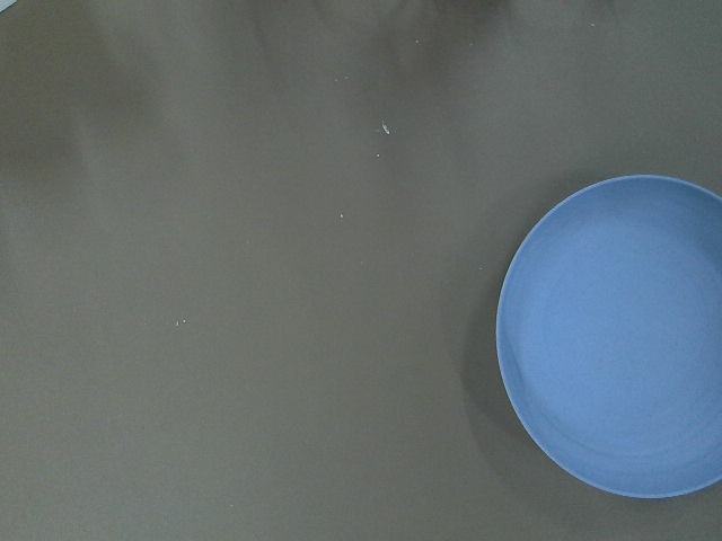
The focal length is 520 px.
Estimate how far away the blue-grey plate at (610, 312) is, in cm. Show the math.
True size ≈ 21.3 cm
Opposite edges: (609, 179), (609, 490)
Size in pixels = 490 − 179 = 311 px
Distance from the camera = focal length × true size / size in pixels = 520 × 21.3 / 311 = 35.6 cm
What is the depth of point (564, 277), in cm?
37.5
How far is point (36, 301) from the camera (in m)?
0.352
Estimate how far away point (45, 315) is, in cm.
35.2
